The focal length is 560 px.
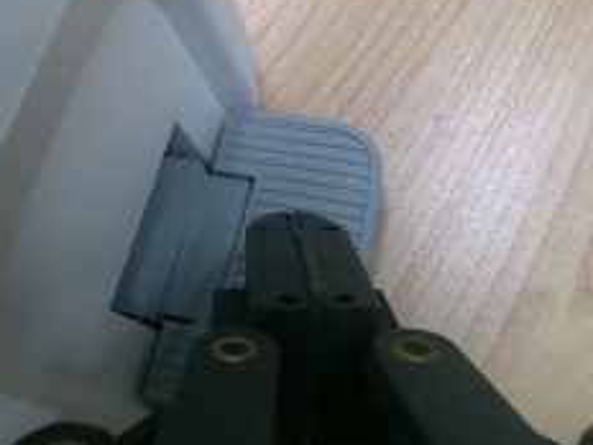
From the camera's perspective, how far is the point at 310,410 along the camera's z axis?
78 millimetres

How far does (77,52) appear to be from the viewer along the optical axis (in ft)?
0.24

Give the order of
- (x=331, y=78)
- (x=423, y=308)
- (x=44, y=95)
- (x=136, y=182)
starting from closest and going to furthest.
(x=44, y=95), (x=136, y=182), (x=423, y=308), (x=331, y=78)

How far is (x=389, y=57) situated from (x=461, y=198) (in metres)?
0.04

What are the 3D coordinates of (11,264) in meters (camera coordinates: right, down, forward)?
(-0.037, 0.006, 0.069)

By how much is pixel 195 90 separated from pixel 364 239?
0.155 feet

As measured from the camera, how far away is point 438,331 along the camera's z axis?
118 millimetres

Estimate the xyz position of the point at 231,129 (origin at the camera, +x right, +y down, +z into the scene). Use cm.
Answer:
(-1.6, -2.2, 13.0)

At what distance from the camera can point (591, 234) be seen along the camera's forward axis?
4.68 inches

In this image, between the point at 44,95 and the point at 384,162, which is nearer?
the point at 44,95

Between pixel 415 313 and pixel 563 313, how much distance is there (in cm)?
2.8

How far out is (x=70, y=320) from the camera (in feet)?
0.28

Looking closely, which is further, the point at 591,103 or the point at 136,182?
the point at 591,103

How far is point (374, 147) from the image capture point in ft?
0.41

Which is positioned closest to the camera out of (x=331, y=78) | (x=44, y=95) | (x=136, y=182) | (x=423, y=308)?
(x=44, y=95)

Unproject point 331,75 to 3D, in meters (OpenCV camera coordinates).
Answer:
(0.009, -0.038, 0.147)

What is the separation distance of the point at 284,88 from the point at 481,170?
0.05 m

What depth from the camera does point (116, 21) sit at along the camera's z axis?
0.08 meters

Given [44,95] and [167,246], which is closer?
[44,95]

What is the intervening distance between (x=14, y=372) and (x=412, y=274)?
83 mm

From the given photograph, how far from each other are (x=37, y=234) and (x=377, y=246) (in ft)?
0.25

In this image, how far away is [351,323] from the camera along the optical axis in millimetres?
75

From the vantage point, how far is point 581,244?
0.12 metres
